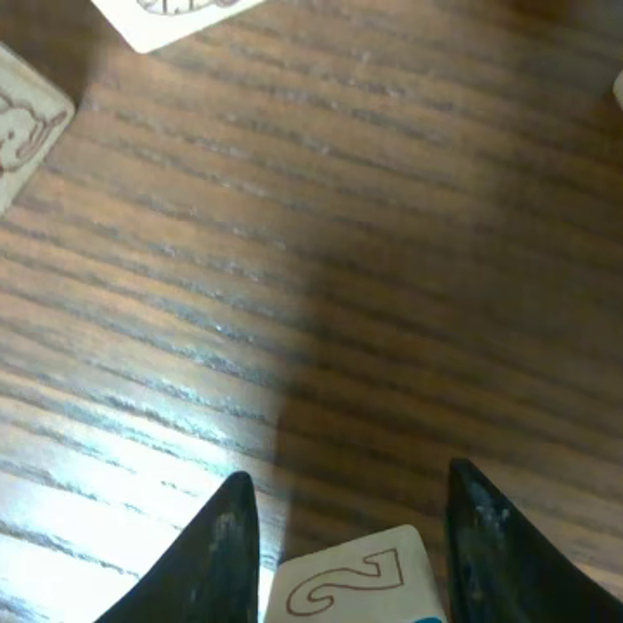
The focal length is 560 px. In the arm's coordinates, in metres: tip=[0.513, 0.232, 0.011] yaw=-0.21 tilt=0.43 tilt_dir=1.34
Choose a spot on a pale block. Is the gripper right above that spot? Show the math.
Pale block: pixel (142, 28)
Spot straight below the gripper: (334, 488)
Error right in the picture ≈ -0.034 m
Error up in the picture ≈ 0.083 m
Picture right, in the arm's axes = (cos(yaw), sin(yaw)) = (cos(-0.21), sin(-0.21)) = (0.978, -0.208)
Picture up, in the arm's axes = (-sin(yaw), cos(yaw)) = (0.208, 0.978)
Move = error right × picture right + error up × picture up = -0.034 × (0.978, -0.208) + 0.083 × (0.208, 0.978) = (-0.016, 0.088) m
Target = tip + move = (0.513, 0.232) + (-0.016, 0.088) = (0.497, 0.320) m
Distance to move = √((-0.016)² + 0.088²) = 0.089 m
Lined up (within 0.02 m)? 0.089 ≥ 0.02, so no
